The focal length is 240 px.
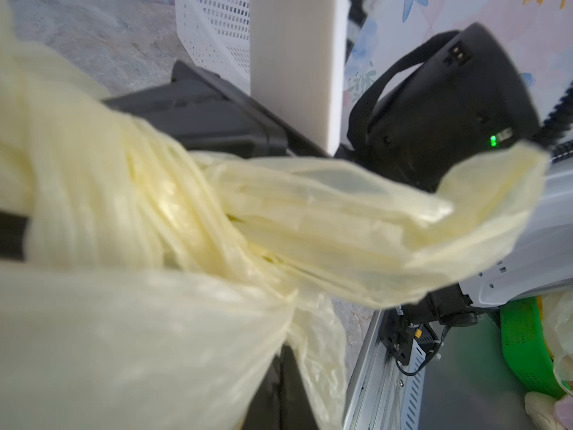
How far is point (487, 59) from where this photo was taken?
0.324 ft

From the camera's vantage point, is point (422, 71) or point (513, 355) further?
point (513, 355)

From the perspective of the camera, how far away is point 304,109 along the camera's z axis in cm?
8.4

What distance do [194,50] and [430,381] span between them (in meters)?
0.706

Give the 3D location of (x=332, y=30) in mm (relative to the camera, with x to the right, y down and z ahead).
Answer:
(13, -48, 68)

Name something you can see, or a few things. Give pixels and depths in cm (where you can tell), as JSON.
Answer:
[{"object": "knot", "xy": [180, 209]}, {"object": "green crate", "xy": [522, 345], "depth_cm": 59.3}]

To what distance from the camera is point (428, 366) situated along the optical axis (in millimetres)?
458

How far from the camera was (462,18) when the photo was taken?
19.42 inches

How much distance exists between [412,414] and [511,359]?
1.391 ft

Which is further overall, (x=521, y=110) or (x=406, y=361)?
(x=406, y=361)

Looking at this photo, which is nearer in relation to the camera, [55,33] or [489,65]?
[489,65]

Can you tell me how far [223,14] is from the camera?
0.511 metres

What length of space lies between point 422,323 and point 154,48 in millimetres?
673

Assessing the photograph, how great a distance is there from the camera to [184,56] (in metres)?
0.454

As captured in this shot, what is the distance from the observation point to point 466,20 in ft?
1.613

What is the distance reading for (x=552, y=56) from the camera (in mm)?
457

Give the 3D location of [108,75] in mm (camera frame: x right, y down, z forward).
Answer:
(-260, -190, 345)

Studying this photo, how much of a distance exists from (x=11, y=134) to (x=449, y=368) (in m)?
0.661
